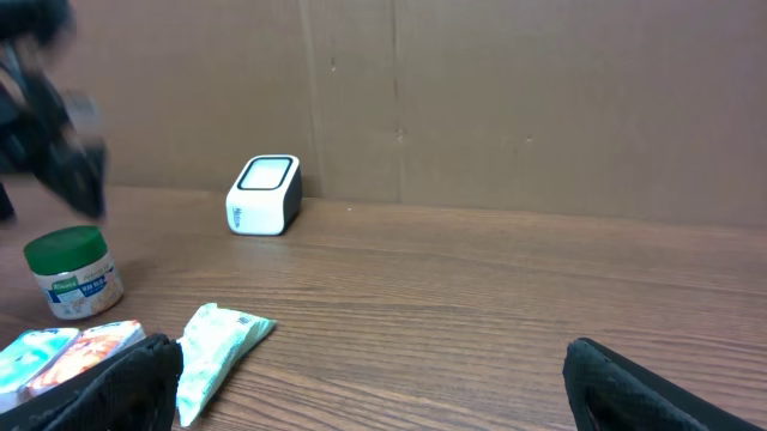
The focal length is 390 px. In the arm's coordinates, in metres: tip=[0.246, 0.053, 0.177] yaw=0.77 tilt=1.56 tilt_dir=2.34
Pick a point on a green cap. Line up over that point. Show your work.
Green cap: pixel (67, 249)
Spot straight below the gripper: below the image
Error right in the image ~ -0.321 m
Error up in the image ~ 0.260 m
Image right, in the arm's axes = (cos(yaw), sin(yaw)) = (cos(0.77), sin(0.77)) = (0.718, 0.696)
Image up, in the arm's axes = (-sin(yaw), cos(yaw)) = (-0.696, 0.718)
Move = error right * image right + error up * image up = -0.321 * (0.718, 0.696) + 0.260 * (-0.696, 0.718) = (-0.411, -0.037) m
New position = tip + move = (0.246, 0.053) + (-0.411, -0.037) = (-0.165, 0.016) m
Distance to move = sqrt((-0.411)**2 + (-0.037)**2) = 0.413 m
Lined up already (within 0.02 m)? 0.413 >= 0.02, so no
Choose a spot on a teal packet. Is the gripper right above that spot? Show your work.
Teal packet: pixel (224, 331)
Spot straight below the gripper: below the image
Error right in the image ~ -0.149 m
Error up in the image ~ 0.197 m
Image right, in the arm's axes = (cos(yaw), sin(yaw)) = (cos(0.77), sin(0.77)) = (0.718, 0.696)
Image up, in the arm's axes = (-sin(yaw), cos(yaw)) = (-0.696, 0.718)
Move = error right * image right + error up * image up = -0.149 * (0.718, 0.696) + 0.197 * (-0.696, 0.718) = (-0.244, 0.038) m
New position = tip + move = (0.246, 0.053) + (-0.244, 0.038) = (0.002, 0.091) m
Distance to move = sqrt((-0.244)**2 + 0.038**2) = 0.247 m
Lined up (within 0.02 m)? 0.247 >= 0.02, so no
